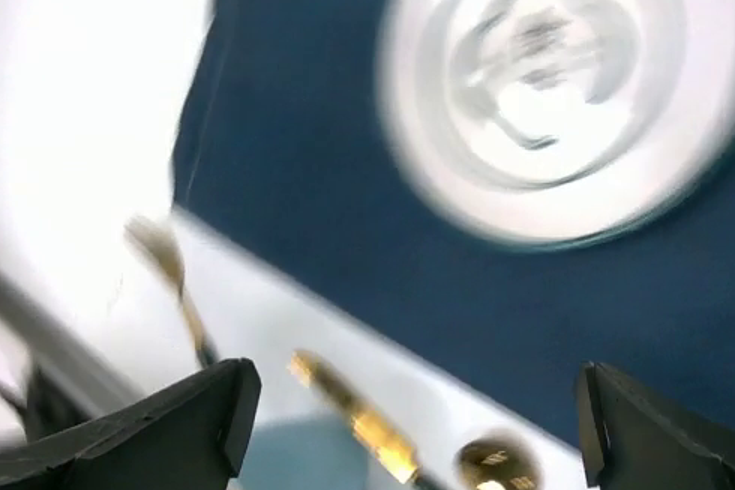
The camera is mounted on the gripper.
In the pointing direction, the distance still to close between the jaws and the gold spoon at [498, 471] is 5 centimeters.
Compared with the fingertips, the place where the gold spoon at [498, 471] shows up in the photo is lower.
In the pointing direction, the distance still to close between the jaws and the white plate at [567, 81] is 17 centimeters.
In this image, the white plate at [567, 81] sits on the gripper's right.
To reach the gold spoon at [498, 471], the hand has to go right.
